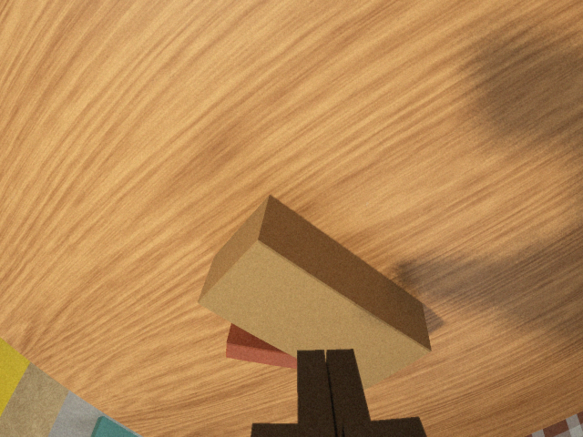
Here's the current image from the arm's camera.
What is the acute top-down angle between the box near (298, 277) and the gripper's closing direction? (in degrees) 39 deg.
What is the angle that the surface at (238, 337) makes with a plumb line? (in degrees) 0 deg.
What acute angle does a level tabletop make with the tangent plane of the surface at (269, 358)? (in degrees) 0 deg.
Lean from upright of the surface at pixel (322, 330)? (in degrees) 90 deg.
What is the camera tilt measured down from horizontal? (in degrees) 56 deg.
